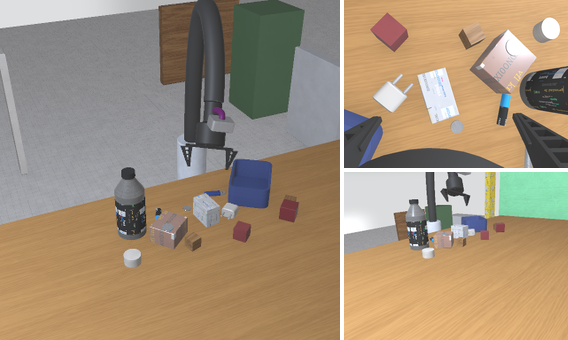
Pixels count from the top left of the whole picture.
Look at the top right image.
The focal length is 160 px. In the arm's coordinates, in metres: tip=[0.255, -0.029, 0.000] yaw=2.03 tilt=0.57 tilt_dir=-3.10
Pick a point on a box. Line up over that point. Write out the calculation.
Box: pixel (437, 95)
Spot straight below the gripper: (435, 105)
Offset right in the picture ≈ 0.005 m
Offset up in the picture ≈ 0.012 m
Picture right, in the arm's axes = (cos(yaw), sin(yaw)) = (cos(2.03), sin(2.03)) = (-0.443, 0.896)
Picture up, in the arm's axes = (-sin(yaw), cos(yaw)) = (-0.896, -0.443)
Move = offset right · picture right + offset up · picture up = 0.005 · (-0.443, 0.896) + 0.012 · (-0.896, -0.443) = (-0.013, -0.001) m
Target = tip + move = (0.255, -0.029) + (-0.013, -0.001) = (0.242, -0.030) m
Distance to move = √((-0.013)² + (-0.001)²) = 0.013 m
Lined up to begin with (within 0.02 m)? 0.013 < 0.02, so yes
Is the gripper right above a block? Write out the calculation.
Block: pixel (390, 32)
Spot straight below the gripper: (435, 105)
Offset right in the picture ≈ -0.051 m
Offset up in the picture ≈ 0.093 m
Picture right, in the arm's axes = (cos(yaw), sin(yaw)) = (cos(2.03), sin(2.03)) = (-0.443, 0.896)
Picture up, in the arm's axes = (-sin(yaw), cos(yaw)) = (-0.896, -0.443)
Move = offset right · picture right + offset up · picture up = -0.051 · (-0.443, 0.896) + 0.093 · (-0.896, -0.443) = (-0.061, -0.087) m
Target = tip + move = (0.255, -0.029) + (-0.061, -0.087) = (0.194, -0.116) m
Distance to move = √((-0.061)² + (-0.087)²) = 0.106 m
Lined up (within 0.02 m)? 0.106 ≥ 0.02, so no
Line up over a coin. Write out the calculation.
Coin: pixel (456, 126)
Spot straight below the gripper: (435, 105)
Offset right in the picture ≈ 0.037 m
Offset up in the picture ≈ -0.040 m
Picture right, in the arm's axes = (cos(yaw), sin(yaw)) = (cos(2.03), sin(2.03)) = (-0.443, 0.896)
Picture up, in the arm's axes = (-sin(yaw), cos(yaw)) = (-0.896, -0.443)
Move = offset right · picture right + offset up · picture up = 0.037 · (-0.443, 0.896) + (-0.040) · (-0.896, -0.443) = (0.019, 0.051) m
Target = tip + move = (0.255, -0.029) + (0.019, 0.051) = (0.274, 0.022) m
Distance to move = √(0.019² + 0.051²) = 0.054 m
Lined up to begin with (within 0.02 m)? 0.054 ≥ 0.02, so no
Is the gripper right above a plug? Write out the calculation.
Plug: pixel (391, 95)
Spot straight below the gripper: (435, 105)
Offset right in the picture ≈ -0.052 m
Offset up in the picture ≈ 0.014 m
Picture right, in the arm's axes = (cos(yaw), sin(yaw)) = (cos(2.03), sin(2.03)) = (-0.443, 0.896)
Picture up, in the arm's axes = (-sin(yaw), cos(yaw)) = (-0.896, -0.443)
Move = offset right · picture right + offset up · picture up = -0.052 · (-0.443, 0.896) + 0.014 · (-0.896, -0.443) = (0.010, -0.053) m
Target = tip + move = (0.255, -0.029) + (0.010, -0.053) = (0.265, -0.082) m
Distance to move = √(0.010² + (-0.053)²) = 0.054 m
Lined up (within 0.02 m)? 0.054 ≥ 0.02, so no
